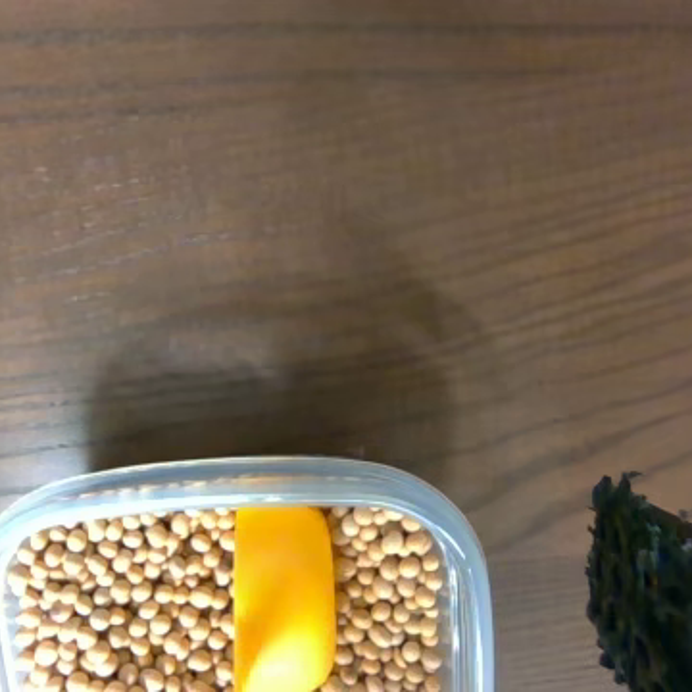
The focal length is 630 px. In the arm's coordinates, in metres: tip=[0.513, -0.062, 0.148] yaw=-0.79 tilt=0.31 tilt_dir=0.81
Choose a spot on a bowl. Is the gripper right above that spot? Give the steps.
Bowl: pixel (314, 481)
Where the gripper would land: (262, 385)
Offset right in the picture ≈ 0.016 m
Offset up in the picture ≈ -0.016 m
Picture right, in the arm's axes = (cos(yaw), sin(yaw)) = (cos(-0.79), sin(-0.79)) = (0.704, -0.710)
Picture up, in the arm's axes = (-sin(yaw), cos(yaw)) = (0.710, 0.704)
Move = offset right * picture right + offset up * picture up = 0.016 * (0.704, -0.710) + (-0.016) * (0.710, 0.704) = (0.000, -0.023) m
Goal = tip + move = (0.513, -0.062) + (0.000, -0.023) = (0.513, -0.085) m
Distance to move = sqrt(0.000^2 + (-0.023)^2) = 0.023 m
Lined up (within 0.02 m)? 0.023 >= 0.02, so no
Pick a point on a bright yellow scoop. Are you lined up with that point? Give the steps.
Bright yellow scoop: pixel (285, 560)
Where the gripper would land: (262, 385)
Offset right in the picture ≈ 0.008 m
Offset up in the picture ≈ -0.042 m
Picture right, in the arm's axes = (cos(yaw), sin(yaw)) = (cos(-0.79), sin(-0.79)) = (0.704, -0.710)
Picture up, in the arm's axes = (-sin(yaw), cos(yaw)) = (0.710, 0.704)
Move = offset right * picture right + offset up * picture up = 0.008 * (0.704, -0.710) + (-0.042) * (0.710, 0.704) = (-0.024, -0.035) m
Goal = tip + move = (0.513, -0.062) + (-0.024, -0.035) = (0.489, -0.097) m
Distance to move = sqrt((-0.024)^2 + (-0.035)^2) = 0.042 m
Lined up (within 0.02 m)? 0.042 >= 0.02, so no
